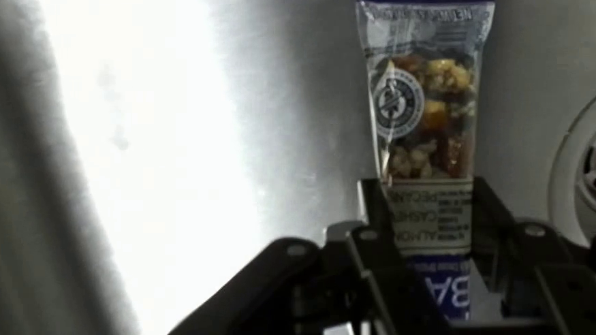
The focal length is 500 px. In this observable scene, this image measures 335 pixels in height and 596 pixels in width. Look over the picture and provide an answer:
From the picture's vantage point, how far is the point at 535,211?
21.2cm

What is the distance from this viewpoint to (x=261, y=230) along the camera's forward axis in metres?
0.213

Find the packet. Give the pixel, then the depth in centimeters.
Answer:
(419,101), 14.5 centimeters

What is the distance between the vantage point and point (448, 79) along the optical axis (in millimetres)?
143

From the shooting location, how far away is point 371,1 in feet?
0.471

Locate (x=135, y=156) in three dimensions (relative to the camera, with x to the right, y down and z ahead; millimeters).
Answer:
(-65, -4, 206)

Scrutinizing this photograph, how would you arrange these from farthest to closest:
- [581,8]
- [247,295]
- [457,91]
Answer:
[581,8], [457,91], [247,295]

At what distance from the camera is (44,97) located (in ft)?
0.659

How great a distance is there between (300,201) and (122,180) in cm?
7.3

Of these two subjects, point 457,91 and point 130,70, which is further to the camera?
point 130,70

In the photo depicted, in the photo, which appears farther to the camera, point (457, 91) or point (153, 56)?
point (153, 56)

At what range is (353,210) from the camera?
0.209 metres

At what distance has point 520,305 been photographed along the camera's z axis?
11.4cm

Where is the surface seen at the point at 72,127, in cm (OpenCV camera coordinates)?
(-8.9, -1.6, 20.4)

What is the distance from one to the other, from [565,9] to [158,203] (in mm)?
183

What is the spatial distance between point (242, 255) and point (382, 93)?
0.104 m

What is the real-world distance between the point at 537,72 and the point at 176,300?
7.10 inches

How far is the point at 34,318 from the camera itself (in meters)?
0.223
